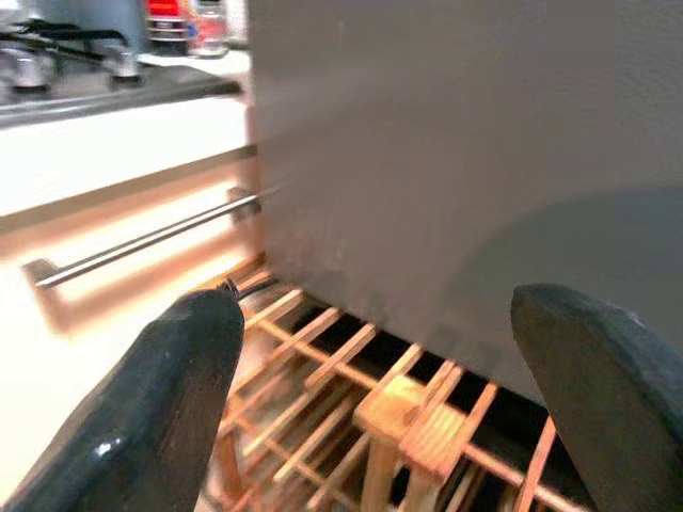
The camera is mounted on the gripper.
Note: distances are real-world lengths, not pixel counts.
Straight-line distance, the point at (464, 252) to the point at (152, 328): 25 cm.
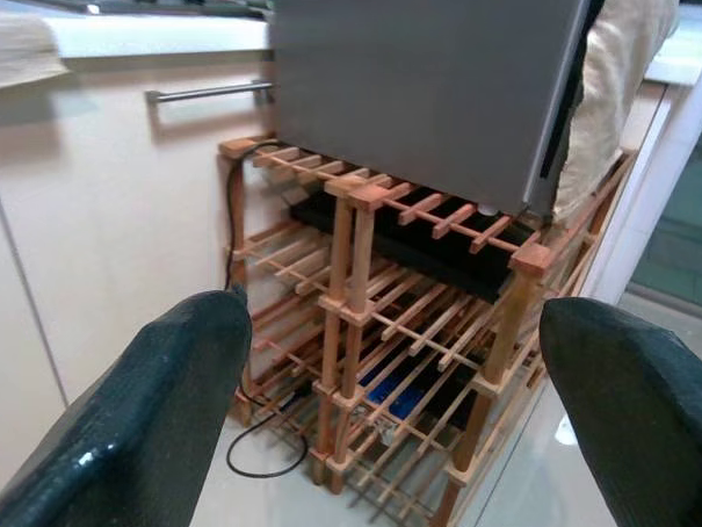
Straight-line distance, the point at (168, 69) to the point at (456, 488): 72 cm.
